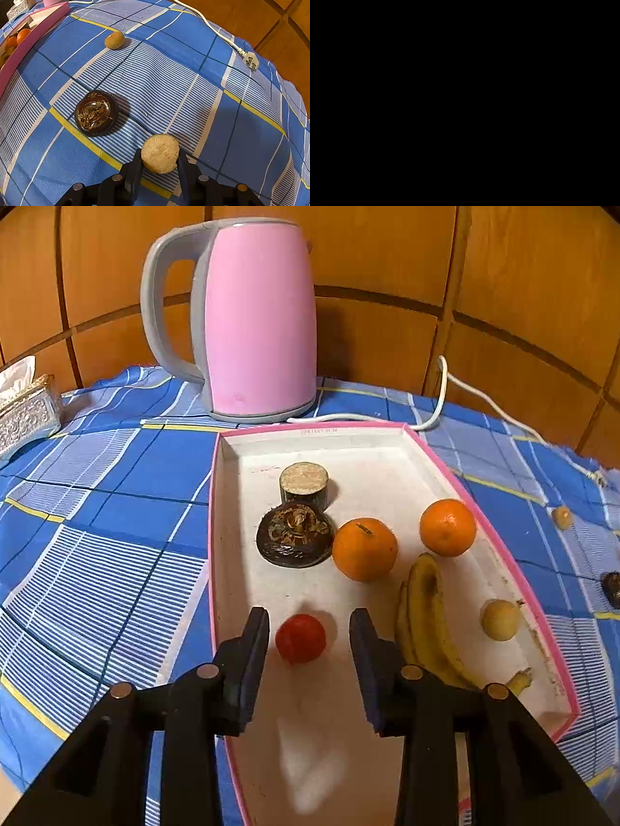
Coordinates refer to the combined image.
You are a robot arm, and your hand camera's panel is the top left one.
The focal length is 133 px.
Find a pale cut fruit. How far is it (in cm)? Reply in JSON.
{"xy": [160, 153], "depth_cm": 10.3}
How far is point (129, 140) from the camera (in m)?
0.125
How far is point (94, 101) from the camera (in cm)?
10.9
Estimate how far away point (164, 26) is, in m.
0.205
